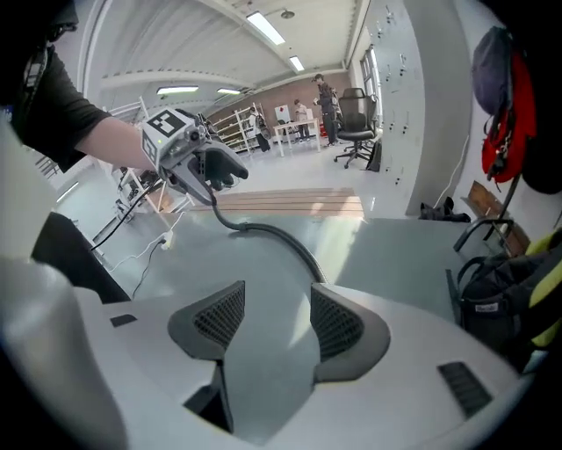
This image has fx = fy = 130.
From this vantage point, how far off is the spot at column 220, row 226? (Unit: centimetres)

approximately 83.1 centimetres

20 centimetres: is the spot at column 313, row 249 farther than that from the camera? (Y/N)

Y

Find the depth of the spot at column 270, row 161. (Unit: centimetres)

approximately 314.1 centimetres

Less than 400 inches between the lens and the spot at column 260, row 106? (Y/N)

Y

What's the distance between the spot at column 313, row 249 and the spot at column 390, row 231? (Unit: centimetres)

approximately 35.8 centimetres

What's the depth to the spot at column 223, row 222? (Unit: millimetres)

approximately 723 millimetres

